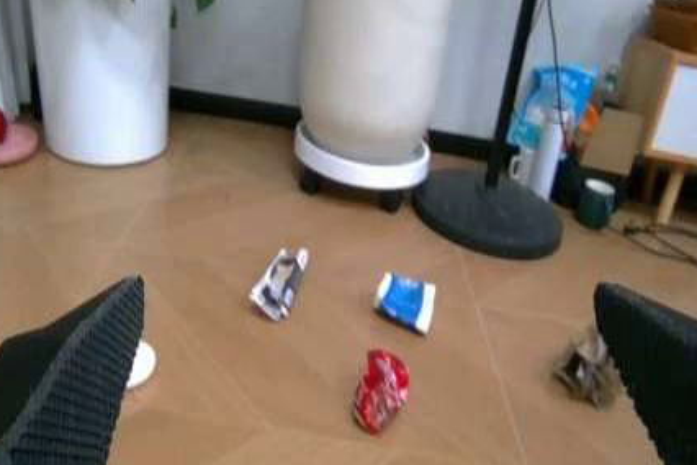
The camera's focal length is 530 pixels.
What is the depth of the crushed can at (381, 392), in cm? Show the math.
Real span ~ 8.2 cm
Endpoints: (359, 385), (407, 401)
Span in pixels = sqrt((407 - 359)**2 + (401 - 385)**2) = 51 px
Depth = focal length * real span / span in pixels = 530 * 8.2 / 51 = 85.2 cm
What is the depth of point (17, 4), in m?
1.571
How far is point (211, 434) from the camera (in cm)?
79.2
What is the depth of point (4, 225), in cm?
116.4
